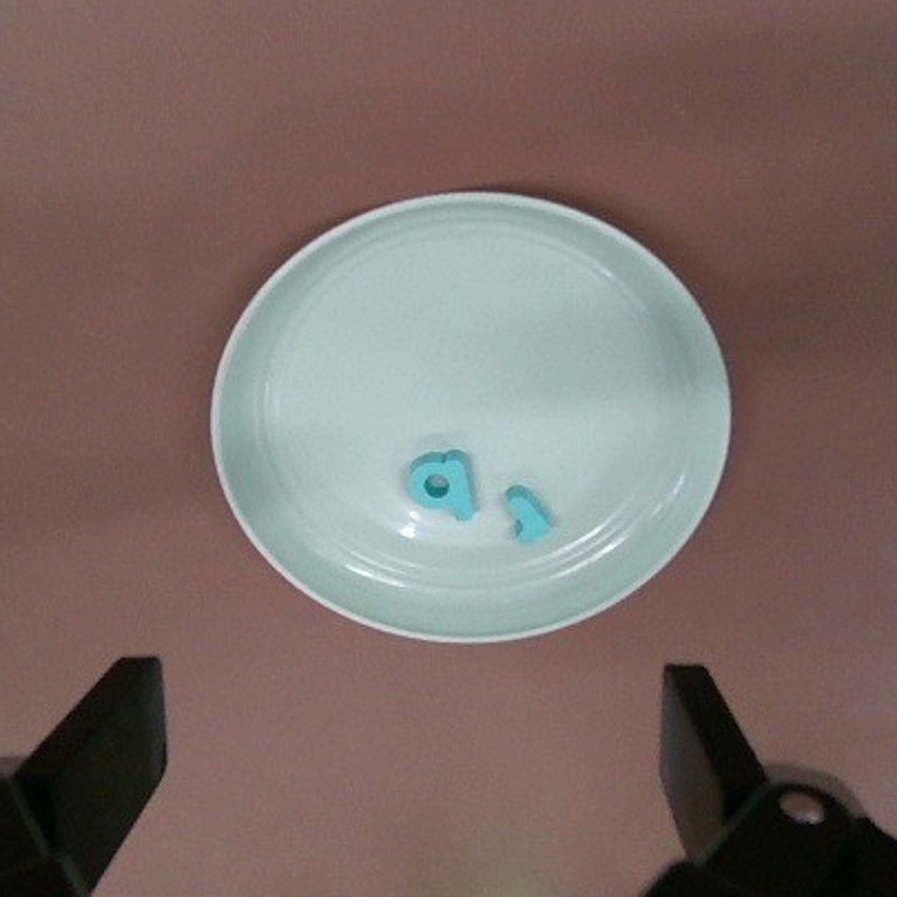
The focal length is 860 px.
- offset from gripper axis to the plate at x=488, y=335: 0.017 metres to the right, 0.054 metres up
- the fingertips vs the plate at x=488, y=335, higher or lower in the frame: lower
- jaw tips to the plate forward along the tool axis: 0.176 metres
